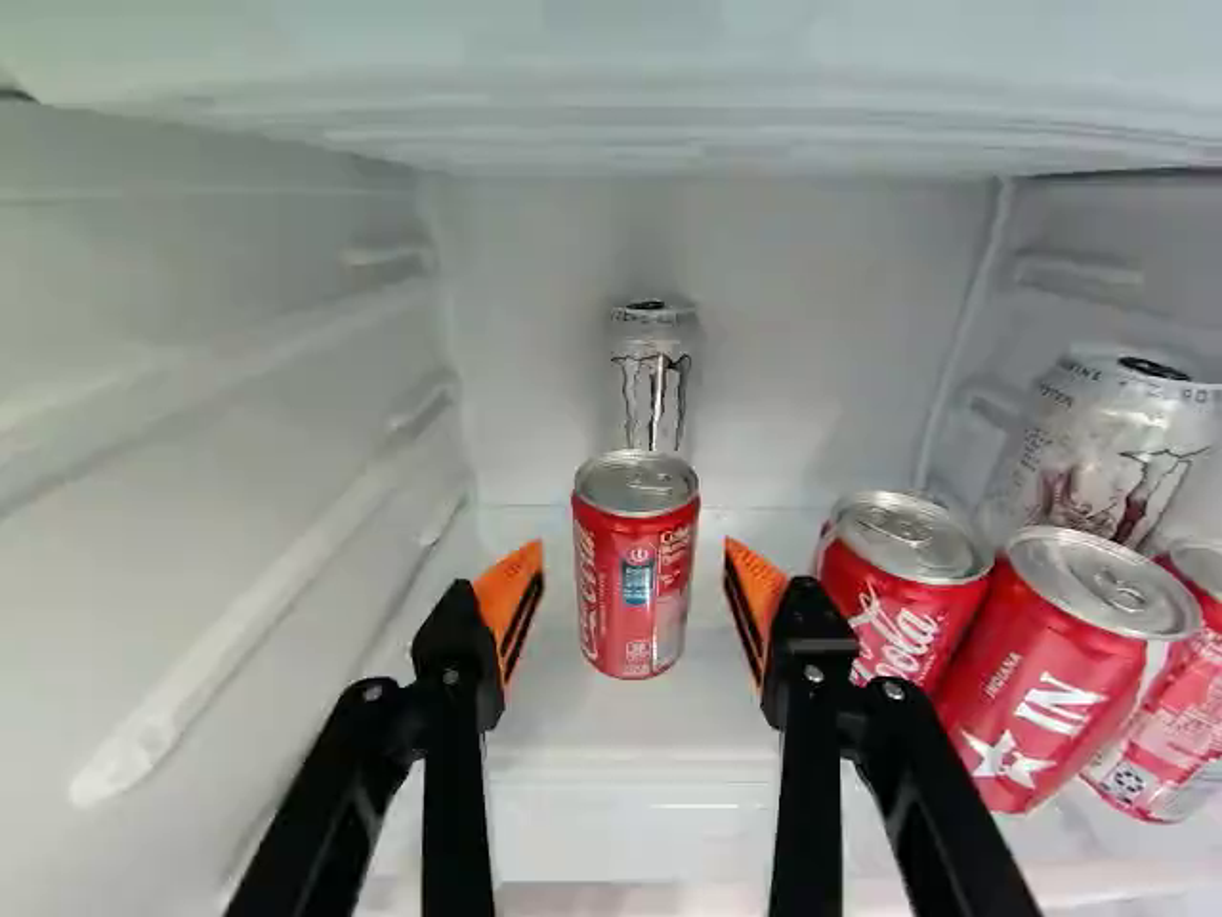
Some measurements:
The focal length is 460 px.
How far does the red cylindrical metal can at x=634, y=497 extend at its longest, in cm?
Roughly 10.9 cm at its longest.
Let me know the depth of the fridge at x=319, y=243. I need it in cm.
19.5 cm or so.
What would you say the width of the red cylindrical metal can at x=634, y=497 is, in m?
It's about 0.051 m across.
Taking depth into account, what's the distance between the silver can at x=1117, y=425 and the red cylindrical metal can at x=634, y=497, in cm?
They're about 18.8 cm apart.
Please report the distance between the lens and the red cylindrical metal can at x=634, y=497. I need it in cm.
Somewhere near 18.8 cm.
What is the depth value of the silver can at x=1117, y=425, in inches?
Looks like 6.7 in.
